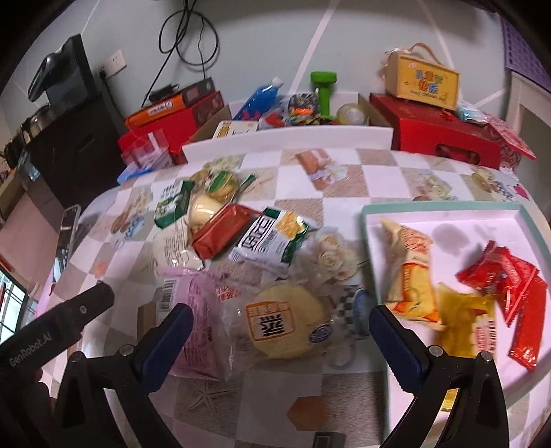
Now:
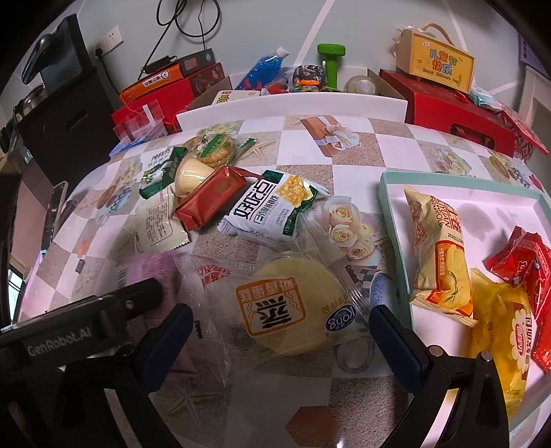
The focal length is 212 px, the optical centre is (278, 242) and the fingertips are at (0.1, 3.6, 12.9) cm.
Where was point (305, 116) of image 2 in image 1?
[299, 151]
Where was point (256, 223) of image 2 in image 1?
[259, 254]
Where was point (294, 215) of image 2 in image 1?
[290, 246]
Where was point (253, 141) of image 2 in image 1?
[254, 177]
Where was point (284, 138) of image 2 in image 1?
[281, 174]
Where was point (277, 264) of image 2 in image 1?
[275, 290]
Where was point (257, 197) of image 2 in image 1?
[259, 232]
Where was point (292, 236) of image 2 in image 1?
[288, 263]
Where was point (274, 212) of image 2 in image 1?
[273, 244]
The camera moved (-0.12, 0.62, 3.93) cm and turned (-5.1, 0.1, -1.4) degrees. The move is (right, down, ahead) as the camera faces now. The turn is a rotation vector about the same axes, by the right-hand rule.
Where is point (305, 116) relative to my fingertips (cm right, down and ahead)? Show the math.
In image 1: (299, 151)
Lens distortion: too large to triangulate
Depth by eye ≈ 26.1 cm
Right of the camera ≈ 3.8 cm
Down from the camera ≈ -17.8 cm
From the fingertips = (right, down, depth) - fingertips = (3.8, -17.8, 26.1) - (0.1, 3.6, 12.9) = (3.7, -21.4, 13.2) cm
Would closing now pinch that exact spot? no
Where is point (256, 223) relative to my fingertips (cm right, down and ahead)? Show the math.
In image 1: (259, 254)
Lens distortion: too large to triangulate
Depth by eye ≈ 14.9 cm
Right of the camera = (x - centre x) × depth / focal length = (256 - 278) × 14.9 / 212 = -1.5 cm
Down from the camera = (y - centre y) × depth / focal length = (223 - 242) × 14.9 / 212 = -1.3 cm
From the fingertips = (right, down, depth) - fingertips = (-1.5, -1.3, 14.9) - (0.1, 3.6, 12.9) = (-1.6, -4.9, 2.0) cm
Would closing now pinch that exact spot? no
